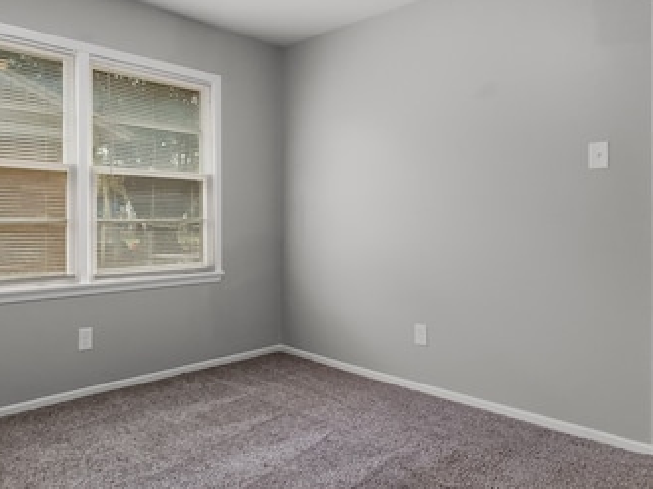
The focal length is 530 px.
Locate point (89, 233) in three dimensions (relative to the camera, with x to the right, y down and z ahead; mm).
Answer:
(-1481, -71, 3130)

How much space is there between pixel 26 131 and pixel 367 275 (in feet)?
7.77

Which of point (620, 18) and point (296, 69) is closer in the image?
point (620, 18)

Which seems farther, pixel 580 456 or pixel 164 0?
pixel 164 0

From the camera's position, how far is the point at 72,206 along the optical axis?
3051 mm

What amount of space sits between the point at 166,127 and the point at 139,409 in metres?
1.89

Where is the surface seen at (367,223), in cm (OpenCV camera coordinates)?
(26, -15, 378)

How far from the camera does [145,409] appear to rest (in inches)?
117

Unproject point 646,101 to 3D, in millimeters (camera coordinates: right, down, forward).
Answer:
(1468, -678, 2670)

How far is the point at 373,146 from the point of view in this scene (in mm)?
3726

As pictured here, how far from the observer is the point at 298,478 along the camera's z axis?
2.28 meters

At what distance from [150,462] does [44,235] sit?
4.87 ft

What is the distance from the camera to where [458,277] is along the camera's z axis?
132 inches

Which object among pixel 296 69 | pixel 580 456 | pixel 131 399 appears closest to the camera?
pixel 580 456

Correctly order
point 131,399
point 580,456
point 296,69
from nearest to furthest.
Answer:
point 580,456 < point 131,399 < point 296,69

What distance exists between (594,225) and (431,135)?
1082 mm

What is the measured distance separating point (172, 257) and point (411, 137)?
1833mm

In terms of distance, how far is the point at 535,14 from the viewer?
2995 mm

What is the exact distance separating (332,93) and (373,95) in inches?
15.2

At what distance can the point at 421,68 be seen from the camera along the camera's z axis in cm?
347

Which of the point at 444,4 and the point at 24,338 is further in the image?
the point at 444,4

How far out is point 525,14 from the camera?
3.03 metres

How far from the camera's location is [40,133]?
2.90 metres
